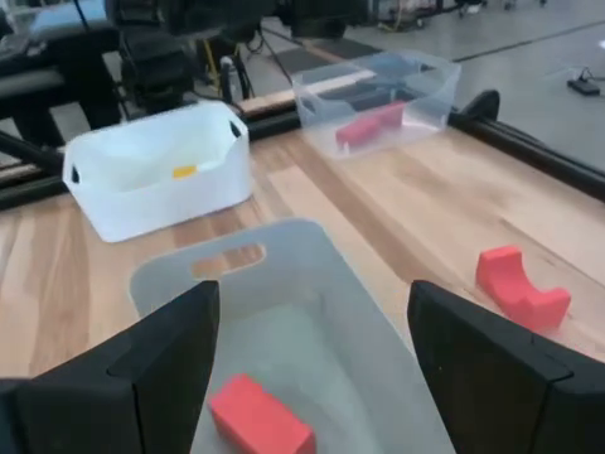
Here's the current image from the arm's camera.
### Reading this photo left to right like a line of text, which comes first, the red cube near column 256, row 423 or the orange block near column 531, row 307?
the red cube

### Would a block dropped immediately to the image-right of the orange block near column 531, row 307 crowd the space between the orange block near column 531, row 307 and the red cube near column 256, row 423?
no

